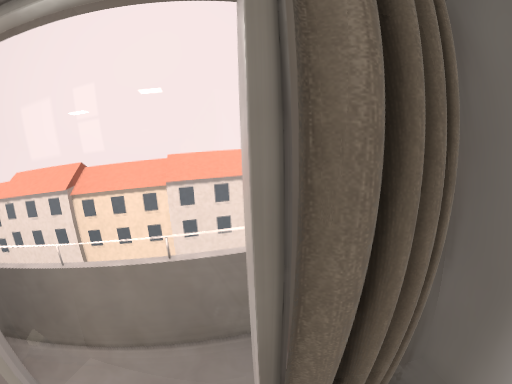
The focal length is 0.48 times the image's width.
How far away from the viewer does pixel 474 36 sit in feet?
1.057

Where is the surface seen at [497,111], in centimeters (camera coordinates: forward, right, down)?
(32.6, 52.2, -17.4)

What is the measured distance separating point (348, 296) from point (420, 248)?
14.7 cm

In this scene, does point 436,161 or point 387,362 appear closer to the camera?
point 436,161

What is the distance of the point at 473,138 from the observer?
404mm

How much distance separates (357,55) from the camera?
217 mm

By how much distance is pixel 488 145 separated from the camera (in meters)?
0.366

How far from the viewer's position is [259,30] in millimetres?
337

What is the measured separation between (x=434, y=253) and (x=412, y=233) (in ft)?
0.434

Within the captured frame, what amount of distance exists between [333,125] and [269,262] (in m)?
0.275

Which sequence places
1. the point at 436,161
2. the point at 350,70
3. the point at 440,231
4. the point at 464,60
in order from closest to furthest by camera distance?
the point at 350,70 → the point at 436,161 → the point at 440,231 → the point at 464,60

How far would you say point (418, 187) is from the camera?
256 millimetres

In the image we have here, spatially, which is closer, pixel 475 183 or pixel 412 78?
pixel 412 78

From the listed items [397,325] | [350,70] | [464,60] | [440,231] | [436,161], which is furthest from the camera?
[464,60]

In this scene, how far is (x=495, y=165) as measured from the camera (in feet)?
1.162

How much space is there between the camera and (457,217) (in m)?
0.470

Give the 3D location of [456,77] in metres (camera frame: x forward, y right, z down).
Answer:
(0.261, 0.311, -0.177)

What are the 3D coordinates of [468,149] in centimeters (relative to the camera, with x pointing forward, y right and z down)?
(42.3, 50.3, -10.1)

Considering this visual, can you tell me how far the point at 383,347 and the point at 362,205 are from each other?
0.344 meters

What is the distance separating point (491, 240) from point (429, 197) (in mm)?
311

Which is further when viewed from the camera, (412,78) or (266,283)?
(266,283)

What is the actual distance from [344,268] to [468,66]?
1.832ft

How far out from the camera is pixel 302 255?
0.294 meters
